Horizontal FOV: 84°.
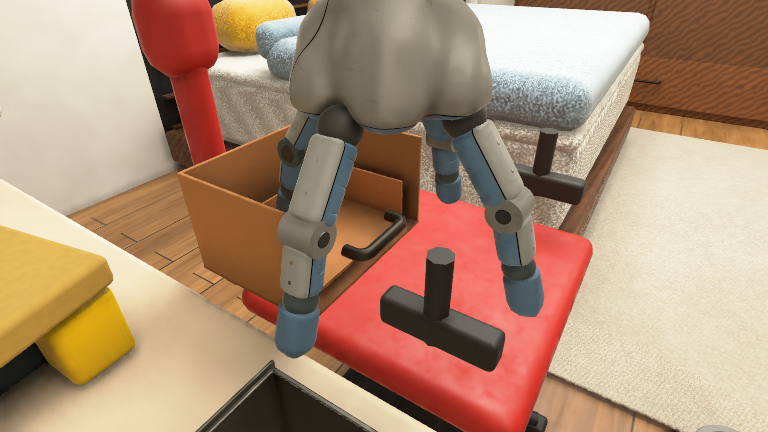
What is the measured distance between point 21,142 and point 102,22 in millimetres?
601

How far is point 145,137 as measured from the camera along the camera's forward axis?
2.121 metres

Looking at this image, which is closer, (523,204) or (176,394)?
(523,204)

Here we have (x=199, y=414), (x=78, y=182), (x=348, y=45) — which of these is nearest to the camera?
(x=348, y=45)

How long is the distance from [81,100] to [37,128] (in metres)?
0.206

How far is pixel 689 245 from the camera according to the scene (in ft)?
5.449

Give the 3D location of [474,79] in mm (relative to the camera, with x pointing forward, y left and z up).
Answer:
(197, -42, 63)

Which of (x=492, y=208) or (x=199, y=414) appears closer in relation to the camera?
(x=492, y=208)

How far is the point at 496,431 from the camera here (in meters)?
0.562

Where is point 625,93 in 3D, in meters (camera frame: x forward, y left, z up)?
(2.070, -1.176, 0.596)

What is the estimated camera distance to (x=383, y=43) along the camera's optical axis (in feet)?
0.587

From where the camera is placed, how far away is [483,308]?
0.737m

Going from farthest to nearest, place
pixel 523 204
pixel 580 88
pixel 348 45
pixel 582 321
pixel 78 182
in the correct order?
pixel 78 182, pixel 582 321, pixel 580 88, pixel 523 204, pixel 348 45

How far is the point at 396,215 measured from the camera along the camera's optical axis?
361 mm

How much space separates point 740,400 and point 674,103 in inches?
97.44

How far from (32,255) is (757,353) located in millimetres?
1646

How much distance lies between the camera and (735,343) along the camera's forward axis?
1250 millimetres

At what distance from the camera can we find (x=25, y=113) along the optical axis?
168.9cm

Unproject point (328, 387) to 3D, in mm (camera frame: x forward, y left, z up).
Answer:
(263, 34, -106)

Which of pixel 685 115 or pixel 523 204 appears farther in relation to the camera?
pixel 685 115

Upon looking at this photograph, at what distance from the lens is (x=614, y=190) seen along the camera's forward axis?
204.0 cm

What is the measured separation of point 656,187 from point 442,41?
2273mm

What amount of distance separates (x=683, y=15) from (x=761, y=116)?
815 mm
